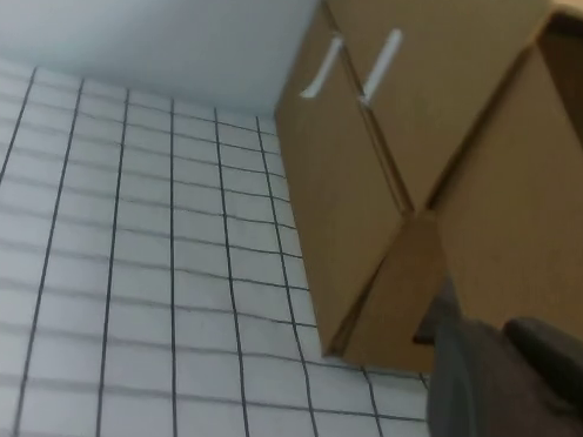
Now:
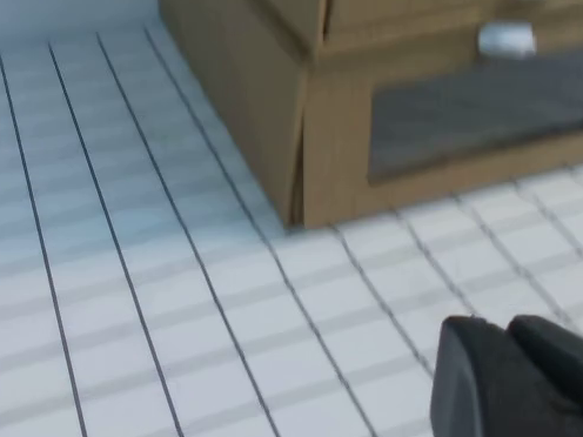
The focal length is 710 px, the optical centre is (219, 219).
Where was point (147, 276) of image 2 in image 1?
[188, 343]
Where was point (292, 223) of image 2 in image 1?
[330, 352]
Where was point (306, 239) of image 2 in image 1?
[337, 372]
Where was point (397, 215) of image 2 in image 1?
[427, 380]
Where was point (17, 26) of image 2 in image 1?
[150, 74]
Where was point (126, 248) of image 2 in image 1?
[178, 310]
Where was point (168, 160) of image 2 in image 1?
[240, 245]
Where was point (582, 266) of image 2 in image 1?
out of view
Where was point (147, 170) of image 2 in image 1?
[219, 247]
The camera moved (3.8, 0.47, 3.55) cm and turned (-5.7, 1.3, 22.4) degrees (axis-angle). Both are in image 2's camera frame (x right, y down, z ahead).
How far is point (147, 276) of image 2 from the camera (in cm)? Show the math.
Match in image 1: (188, 343)
Lens distortion: small
With the camera's turn undone = (188, 343) rotated by (5.7, -1.3, -22.4) degrees = (208, 279)
Parallax in x = 208 - 147 = 61 px
Pixels from centre = 208 - 219 = -11 px
Depth = (focal length * move right - pixels from centre * move ahead) / parallax = (710 * 3.8 - (-11) * 3.55) / 61 = (2698 - (-39.05)) / 61 = 2737.05 / 61 = 44.9 cm
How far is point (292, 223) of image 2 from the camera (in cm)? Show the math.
Match in image 1: (330, 352)
Lens distortion: small
With the camera's turn undone = (330, 352) rotated by (5.7, -1.3, -22.4) degrees = (341, 233)
Parallax in x = 341 - 292 = 49 px
Pixels from centre = 341 - 219 = 122 px
Depth = (focal length * move right - pixels from centre * move ahead) / parallax = (710 * 3.8 - 122 * 3.55) / 49 = (2698 - 433.1) / 49 = 2264.9 / 49 = 46.2 cm
